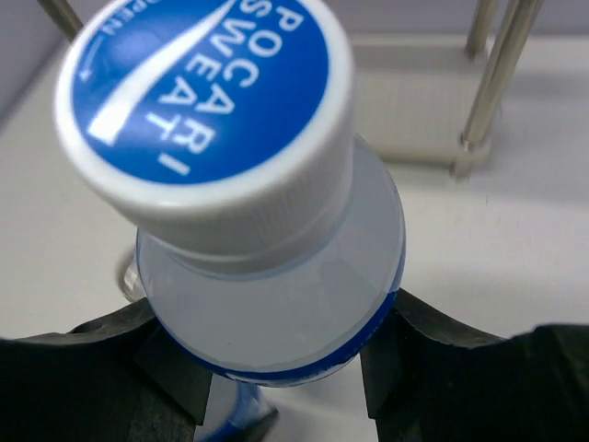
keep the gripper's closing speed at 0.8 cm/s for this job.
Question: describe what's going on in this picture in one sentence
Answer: a gripper with two dark fingers is around a pocari sweat bottle, seen from above, with a pale surface and a metal-posted rack behind it.

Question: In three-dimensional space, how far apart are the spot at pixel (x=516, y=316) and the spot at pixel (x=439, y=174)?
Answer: Approximately 19.5 cm

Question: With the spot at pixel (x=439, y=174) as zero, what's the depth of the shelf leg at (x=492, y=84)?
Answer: Approximately -14.0 cm

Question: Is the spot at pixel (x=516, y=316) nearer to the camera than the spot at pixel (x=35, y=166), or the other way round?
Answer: The spot at pixel (x=516, y=316)

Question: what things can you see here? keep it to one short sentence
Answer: a capped bottle, two dark gripper fingers, a rack with metal posts and a blurry blue and clear object behind the bottle.

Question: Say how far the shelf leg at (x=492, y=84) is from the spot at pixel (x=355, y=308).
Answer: Approximately 33.9 cm

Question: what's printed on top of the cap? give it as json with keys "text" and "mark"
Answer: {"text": "pocari sweat, open", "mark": "white curved stripe on blue"}

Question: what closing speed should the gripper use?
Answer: the gripper should close at 0.8 cm/s.

